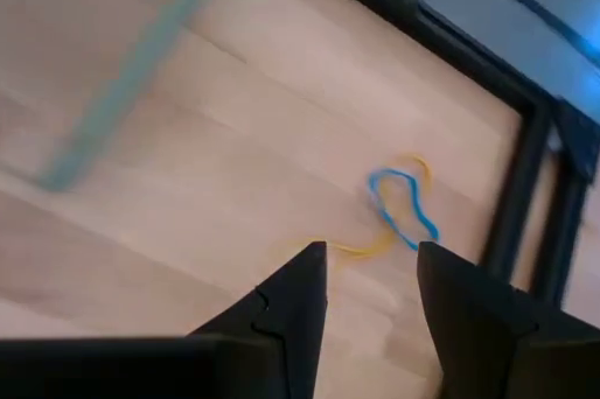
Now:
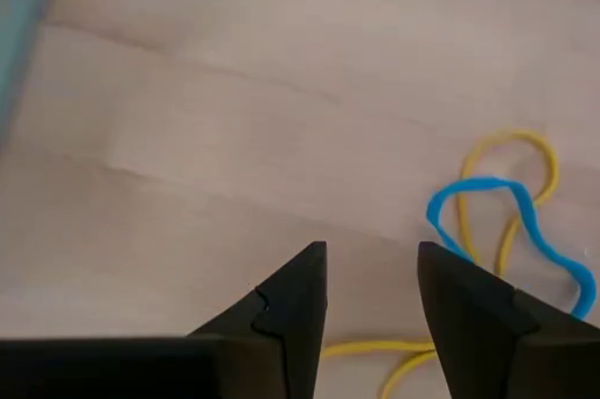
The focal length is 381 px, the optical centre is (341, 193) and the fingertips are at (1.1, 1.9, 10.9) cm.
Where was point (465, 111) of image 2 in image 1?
[391, 136]
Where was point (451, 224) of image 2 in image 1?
[378, 193]
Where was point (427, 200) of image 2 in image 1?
[368, 177]
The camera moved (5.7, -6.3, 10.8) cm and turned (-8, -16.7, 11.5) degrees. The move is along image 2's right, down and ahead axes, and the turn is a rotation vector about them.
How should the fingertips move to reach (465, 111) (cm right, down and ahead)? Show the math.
In image 1: (391, 136)
Lens distortion: small
Without the rotation = (391, 136) rotated by (8, 16.7, -11.5) degrees = (495, 51)
Disparity in y = 51 − 111 = -60 px
Pixels from centre = 51 − 193 = -142 px
Depth = (focal length × move down − pixels from centre × move ahead) / disparity = (381 × (-6.3) − (-142) × 10.8) / (-60) = (-2400.3 − (-1533.6)) / (-60) = -866.7 / (-60) = 14.4 cm
Right of the camera = (x − centre x) × depth / focal length = (465 − 341) × 14.4 / 381 = 4.7 cm
Down from the camera = (y − centre y) × depth / focal length = (111 − 193) × 14.4 / 381 = -3.1 cm
From the fingertips = (right, down, depth) − fingertips = (4.7, -3.1, 14.4) − (1.1, 1.9, 10.9) = (3.6, -5.0, 3.5) cm
Between the fingers? no
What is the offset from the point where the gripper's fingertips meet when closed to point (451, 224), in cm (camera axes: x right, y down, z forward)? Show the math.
In image 1: (378, 193)
Lens distortion: small
Without the rotation = (378, 193) rotated by (8, 16.7, -11.5) degrees = (491, 117)
Disparity in y = 117 − 224 = -107 px
Pixels from centre = 117 − 193 = -76 px
Depth = (focal length × move down − pixels from centre × move ahead) / disparity = (381 × (-6.3) − (-76) × 10.8) / (-107) = (-2400.3 − (-820.8)) / (-107) = -1579.5 / (-107) = 14.8 cm
Right of the camera = (x − centre x) × depth / focal length = (451 − 341) × 14.8 / 381 = 4.3 cm
Down from the camera = (y − centre y) × depth / focal length = (224 − 193) × 14.8 / 381 = 1.2 cm
From the fingertips = (right, down, depth) − fingertips = (4.3, 1.2, 14.8) − (1.1, 1.9, 10.9) = (3.2, -0.7, 3.9) cm
Between the fingers? no
